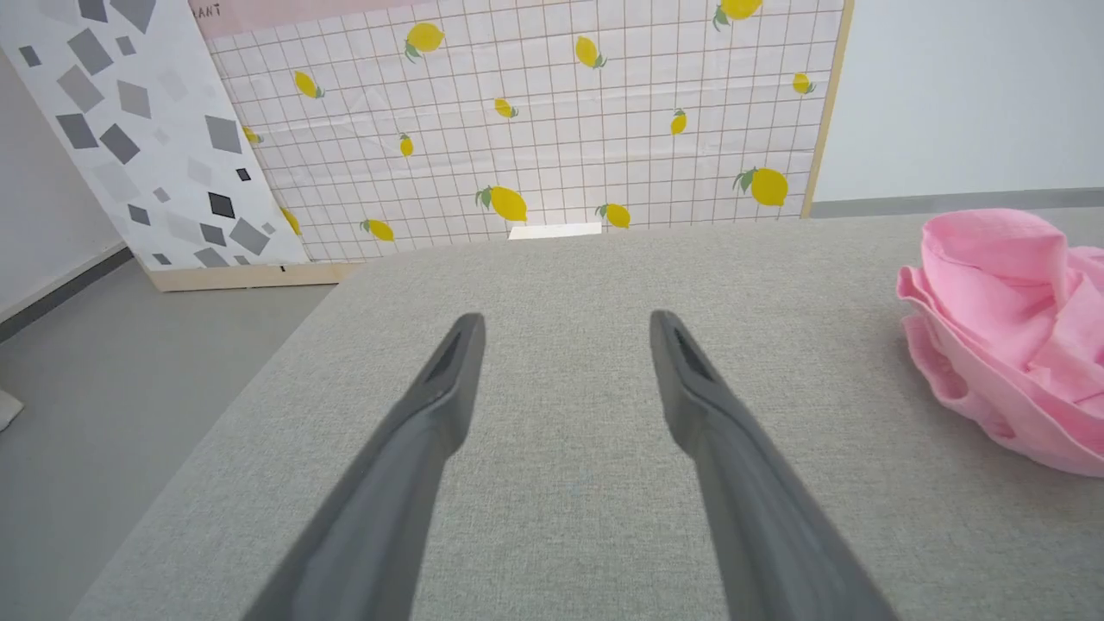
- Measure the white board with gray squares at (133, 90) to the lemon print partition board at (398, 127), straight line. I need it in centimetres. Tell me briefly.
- About 61 centimeters.
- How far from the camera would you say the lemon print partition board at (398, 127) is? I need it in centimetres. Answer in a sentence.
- The lemon print partition board at (398, 127) sits about 91 centimeters away.
